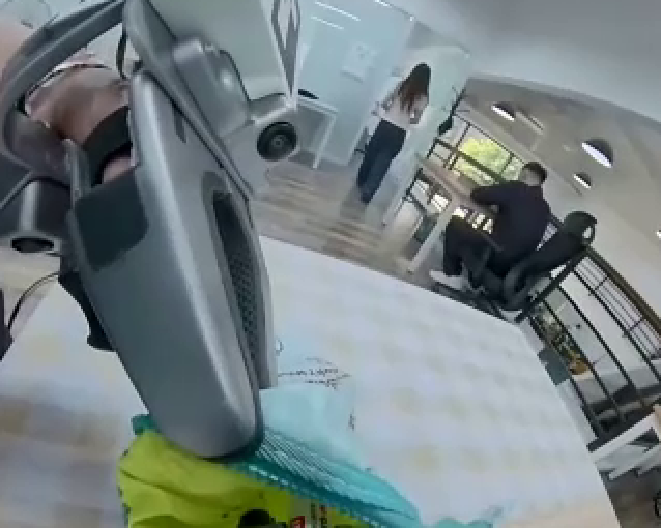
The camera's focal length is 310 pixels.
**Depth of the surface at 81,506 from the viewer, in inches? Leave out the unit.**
4.8

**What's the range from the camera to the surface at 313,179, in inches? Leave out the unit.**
161.9

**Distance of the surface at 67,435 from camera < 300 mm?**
yes

